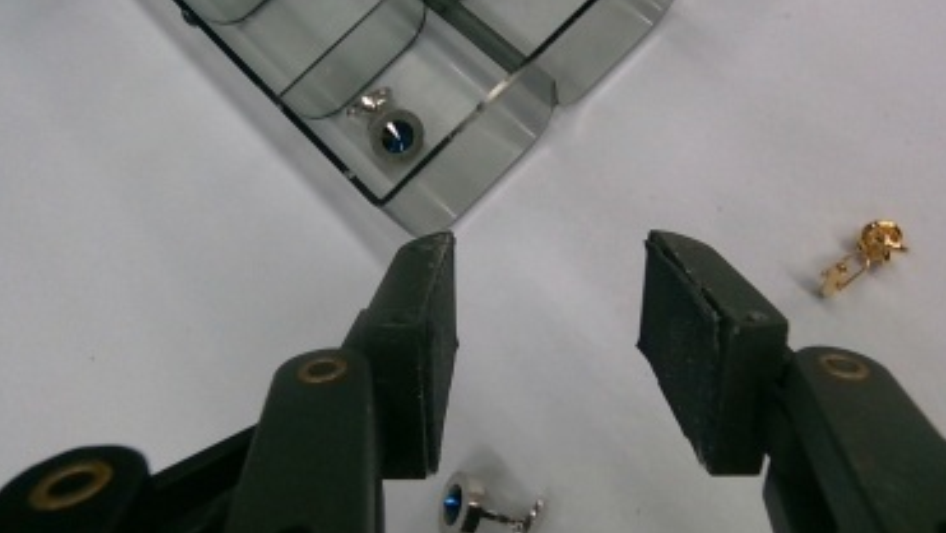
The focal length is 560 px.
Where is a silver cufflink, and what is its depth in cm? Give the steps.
Position in the image: (393, 126)
Endpoints: (368, 140), (410, 110)
Span in pixels = √((410 − 368)² + (140 − 110)²) = 52 px
Real span ≈ 1.6 cm
Distance from the camera = focal length × real span ÷ span in pixels = 560 × 1.6 ÷ 52 = 17.2 cm
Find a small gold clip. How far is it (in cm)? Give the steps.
Position in the image: (883, 235)
Endpoints: (823, 276), (899, 230)
Span in pixels = √((899 − 823)² + (276 − 230)²) = 89 px
Real span ≈ 2.3 cm
Distance from the camera = focal length × real span ÷ span in pixels = 560 × 2.3 ÷ 89 = 14.5 cm
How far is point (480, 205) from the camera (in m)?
0.180
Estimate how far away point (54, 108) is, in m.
0.212
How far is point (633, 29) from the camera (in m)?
0.189
